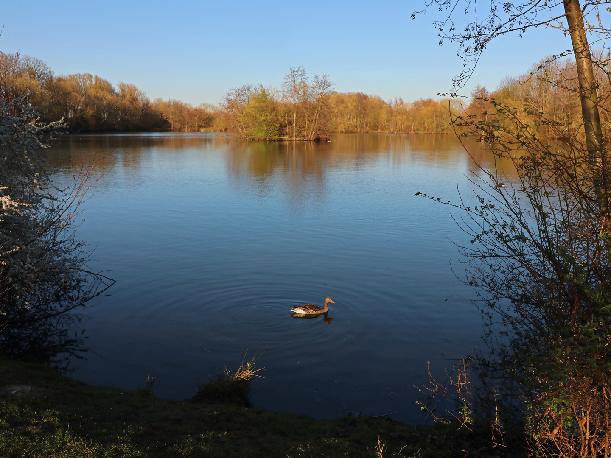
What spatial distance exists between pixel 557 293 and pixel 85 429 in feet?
17.1

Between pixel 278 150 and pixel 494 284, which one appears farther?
pixel 278 150

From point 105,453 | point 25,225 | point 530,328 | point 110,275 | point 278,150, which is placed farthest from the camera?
point 278,150

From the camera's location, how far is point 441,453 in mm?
4953

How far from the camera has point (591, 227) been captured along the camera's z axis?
207 inches

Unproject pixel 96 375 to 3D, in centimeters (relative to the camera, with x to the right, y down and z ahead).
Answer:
(-310, 218, 716)

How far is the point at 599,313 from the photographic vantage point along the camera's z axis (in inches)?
173

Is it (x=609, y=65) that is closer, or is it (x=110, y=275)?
(x=609, y=65)

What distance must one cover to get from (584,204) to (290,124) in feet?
222

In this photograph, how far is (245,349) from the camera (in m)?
7.94

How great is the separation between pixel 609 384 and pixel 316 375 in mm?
4029

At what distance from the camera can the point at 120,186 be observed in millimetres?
25856

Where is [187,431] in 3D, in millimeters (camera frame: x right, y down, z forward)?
(-1267, 2176, 5168)

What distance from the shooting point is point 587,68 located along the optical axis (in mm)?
5856

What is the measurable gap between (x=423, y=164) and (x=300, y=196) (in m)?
17.5

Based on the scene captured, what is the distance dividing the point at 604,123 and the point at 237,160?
37.9m

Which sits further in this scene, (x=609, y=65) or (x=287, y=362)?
(x=287, y=362)

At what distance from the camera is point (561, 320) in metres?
4.81

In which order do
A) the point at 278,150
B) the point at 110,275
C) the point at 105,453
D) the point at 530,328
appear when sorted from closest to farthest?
the point at 105,453 → the point at 530,328 → the point at 110,275 → the point at 278,150

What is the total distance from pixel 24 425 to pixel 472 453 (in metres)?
4.56

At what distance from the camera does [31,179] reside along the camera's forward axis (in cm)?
936

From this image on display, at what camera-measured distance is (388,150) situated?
54261mm

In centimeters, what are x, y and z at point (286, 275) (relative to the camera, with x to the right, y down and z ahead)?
(-47, 112, 1172)
